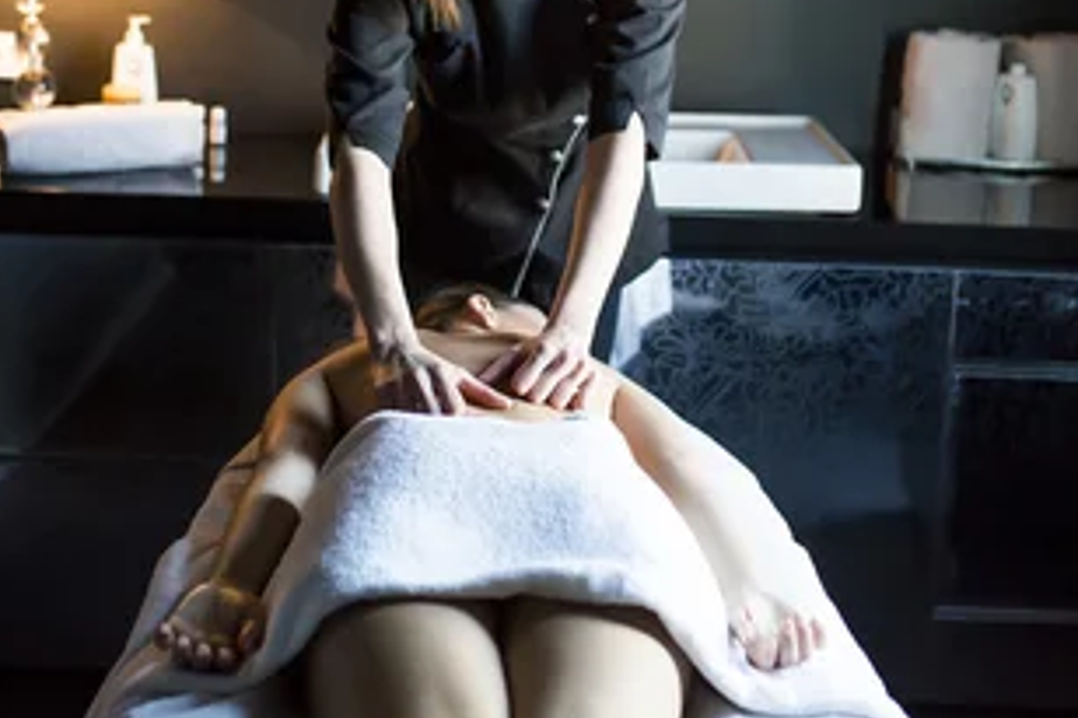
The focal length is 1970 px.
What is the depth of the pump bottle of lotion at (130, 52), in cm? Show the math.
Endpoints: (131, 14), (131, 103)
True size ≈ 14.0 cm
Size in the image = 103 - 14 = 89 px
Distance = focal length · true size / size in the image = 1970 · 14.0 / 89 = 309.9 cm
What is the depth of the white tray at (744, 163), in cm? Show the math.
Endpoints: (652, 164), (863, 168)
True size ≈ 28.8 cm
Size in the image = √((863 - 652)² + (168 - 164)²) = 211 px
Distance = focal length · true size / size in the image = 1970 · 28.8 / 211 = 268.9 cm
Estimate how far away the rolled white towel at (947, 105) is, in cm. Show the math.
Endpoints: (947, 29), (947, 166)
True size ≈ 21.3 cm
Size in the image = 166 - 29 = 137 px
Distance = focal length · true size / size in the image = 1970 · 21.3 / 137 = 306.3 cm
